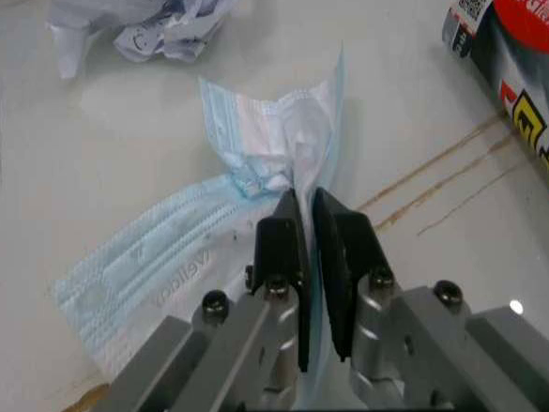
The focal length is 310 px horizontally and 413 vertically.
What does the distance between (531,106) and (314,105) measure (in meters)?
0.090

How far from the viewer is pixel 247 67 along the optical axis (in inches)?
7.48

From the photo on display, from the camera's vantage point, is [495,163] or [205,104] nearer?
[495,163]

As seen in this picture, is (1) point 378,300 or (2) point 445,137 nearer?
(1) point 378,300

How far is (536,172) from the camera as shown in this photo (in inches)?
4.85

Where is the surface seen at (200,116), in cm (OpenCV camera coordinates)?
(-4.3, -3.9, 17.5)

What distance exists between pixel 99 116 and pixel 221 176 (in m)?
0.105

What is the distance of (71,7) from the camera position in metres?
0.205

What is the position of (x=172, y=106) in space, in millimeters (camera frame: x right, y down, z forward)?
(-63, -46, 185)

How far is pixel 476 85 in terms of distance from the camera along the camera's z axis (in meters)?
0.150

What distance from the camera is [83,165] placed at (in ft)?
0.573

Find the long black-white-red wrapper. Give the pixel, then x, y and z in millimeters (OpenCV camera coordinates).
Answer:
[521, 63], at (104, -45, 126)

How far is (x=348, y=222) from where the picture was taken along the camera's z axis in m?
0.107

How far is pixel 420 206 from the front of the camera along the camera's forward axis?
4.95 inches

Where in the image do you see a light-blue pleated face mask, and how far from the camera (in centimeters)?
(216, 233), 13.7 centimeters

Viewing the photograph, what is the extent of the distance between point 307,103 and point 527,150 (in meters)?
0.098

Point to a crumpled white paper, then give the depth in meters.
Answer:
(146, 18), 0.215 meters

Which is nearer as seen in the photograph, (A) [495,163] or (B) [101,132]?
(A) [495,163]

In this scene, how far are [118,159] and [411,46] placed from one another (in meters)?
0.174

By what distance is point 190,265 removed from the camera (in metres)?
0.133
